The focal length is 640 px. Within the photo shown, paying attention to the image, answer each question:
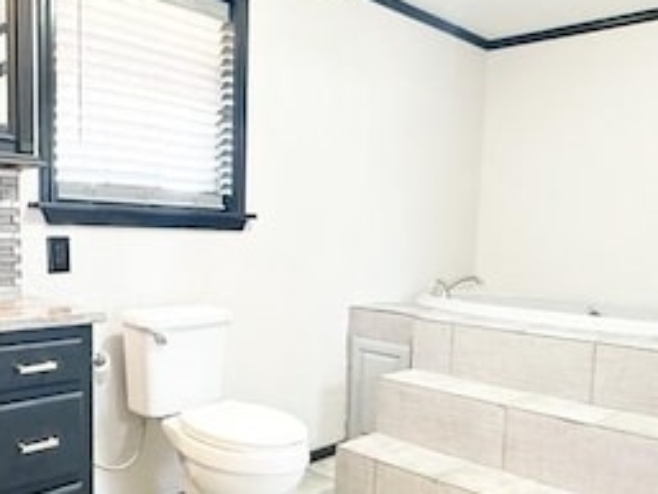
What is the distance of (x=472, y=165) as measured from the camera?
3910 mm

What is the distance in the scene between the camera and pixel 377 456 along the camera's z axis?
241cm

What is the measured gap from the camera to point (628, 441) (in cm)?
206

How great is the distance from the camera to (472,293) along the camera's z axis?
3879 millimetres

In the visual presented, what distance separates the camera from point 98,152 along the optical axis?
2224 mm

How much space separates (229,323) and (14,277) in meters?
0.78

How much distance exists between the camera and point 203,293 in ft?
8.15

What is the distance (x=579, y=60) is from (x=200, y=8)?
84.9 inches

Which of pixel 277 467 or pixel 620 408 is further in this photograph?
pixel 620 408

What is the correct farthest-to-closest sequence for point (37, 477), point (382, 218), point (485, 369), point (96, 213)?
point (382, 218) > point (485, 369) > point (96, 213) > point (37, 477)

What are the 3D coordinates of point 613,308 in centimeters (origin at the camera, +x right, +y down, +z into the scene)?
(149, 34, 347)

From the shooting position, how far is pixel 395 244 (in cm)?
338

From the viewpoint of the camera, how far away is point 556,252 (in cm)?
369

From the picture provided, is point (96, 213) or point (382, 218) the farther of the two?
point (382, 218)

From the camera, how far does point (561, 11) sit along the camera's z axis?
347cm

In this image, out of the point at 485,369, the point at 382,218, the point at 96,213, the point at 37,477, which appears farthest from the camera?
the point at 382,218

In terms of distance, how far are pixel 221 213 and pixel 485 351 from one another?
121cm

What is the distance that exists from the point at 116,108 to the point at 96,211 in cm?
40

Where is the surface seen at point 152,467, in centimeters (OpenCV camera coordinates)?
(-68, 84, 235)

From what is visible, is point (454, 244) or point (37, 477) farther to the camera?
point (454, 244)

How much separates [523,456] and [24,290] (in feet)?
5.84

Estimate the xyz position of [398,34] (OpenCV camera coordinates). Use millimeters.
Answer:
(331, -1045, 3338)

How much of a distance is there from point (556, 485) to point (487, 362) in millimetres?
581
